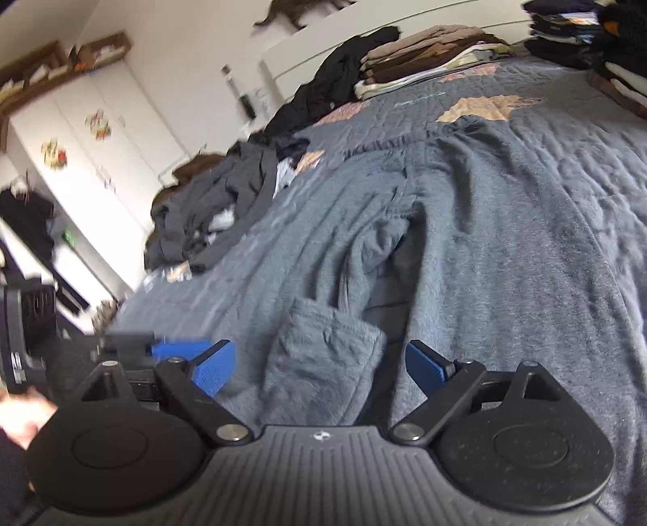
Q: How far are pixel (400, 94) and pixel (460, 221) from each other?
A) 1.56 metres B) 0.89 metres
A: B
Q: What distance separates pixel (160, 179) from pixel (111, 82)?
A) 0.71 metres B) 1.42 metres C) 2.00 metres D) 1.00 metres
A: D
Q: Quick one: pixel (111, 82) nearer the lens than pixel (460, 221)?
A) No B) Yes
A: A
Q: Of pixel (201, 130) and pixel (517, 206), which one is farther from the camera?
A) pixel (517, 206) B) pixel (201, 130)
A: B
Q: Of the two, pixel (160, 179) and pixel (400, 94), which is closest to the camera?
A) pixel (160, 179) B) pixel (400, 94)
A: B
